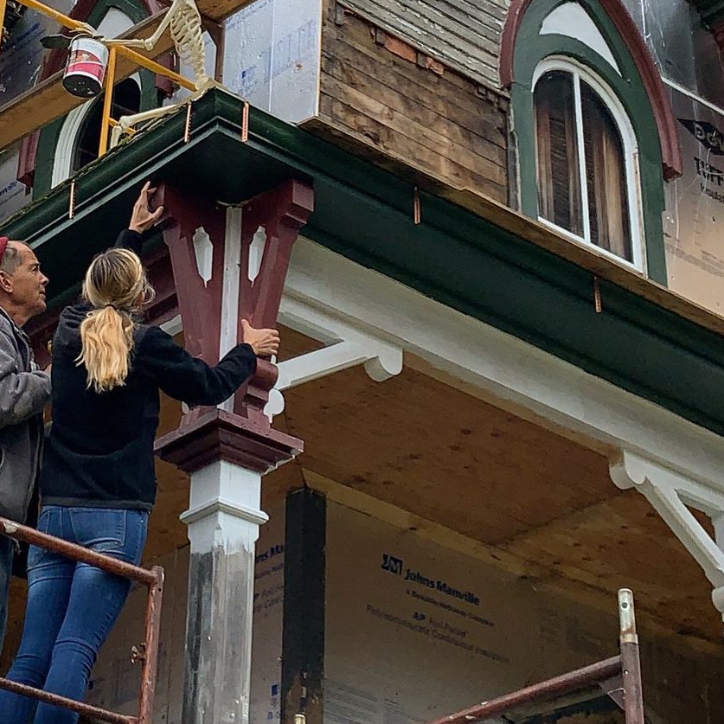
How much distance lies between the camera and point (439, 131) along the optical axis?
10.4 metres

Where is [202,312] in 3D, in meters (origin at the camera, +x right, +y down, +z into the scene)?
(-0.74, -0.23, 8.48)

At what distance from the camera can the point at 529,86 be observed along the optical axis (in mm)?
11202

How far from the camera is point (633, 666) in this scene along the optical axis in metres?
7.02

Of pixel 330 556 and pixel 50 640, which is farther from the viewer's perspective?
pixel 330 556

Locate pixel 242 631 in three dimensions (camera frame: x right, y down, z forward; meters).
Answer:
(-0.51, 1.16, 7.86)

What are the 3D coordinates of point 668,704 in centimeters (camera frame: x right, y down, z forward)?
(217, 242, 1295)

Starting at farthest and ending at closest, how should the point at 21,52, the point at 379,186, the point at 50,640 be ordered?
the point at 21,52, the point at 379,186, the point at 50,640

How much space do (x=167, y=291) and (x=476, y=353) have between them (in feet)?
5.82

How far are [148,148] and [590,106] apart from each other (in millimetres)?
4208

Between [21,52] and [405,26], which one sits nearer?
[405,26]

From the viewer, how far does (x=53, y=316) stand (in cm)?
974

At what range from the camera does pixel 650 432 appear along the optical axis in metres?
10.4

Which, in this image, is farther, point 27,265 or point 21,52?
point 21,52

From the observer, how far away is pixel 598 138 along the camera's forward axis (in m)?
11.9

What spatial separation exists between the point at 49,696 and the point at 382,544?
5.24 metres

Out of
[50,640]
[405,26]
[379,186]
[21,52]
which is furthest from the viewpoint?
[21,52]

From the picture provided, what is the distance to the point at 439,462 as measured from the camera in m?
10.9

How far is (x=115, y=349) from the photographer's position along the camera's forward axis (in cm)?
719

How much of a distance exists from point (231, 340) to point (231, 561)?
1077 mm

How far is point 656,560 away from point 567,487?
113 centimetres

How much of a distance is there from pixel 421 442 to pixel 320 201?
2291mm

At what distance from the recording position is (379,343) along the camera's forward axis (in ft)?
30.3
